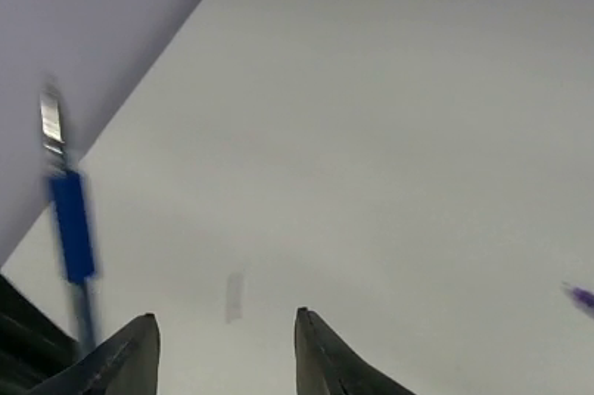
[request] Name the horizontal direction in the image that the blue pen at (64, 182) should be moved to align with the gripper.
[reply] right
[request] fingertips past the blue pen at (64, 182) after moving the gripper 0.05 meters forward? Return a boolean.
[reply] true
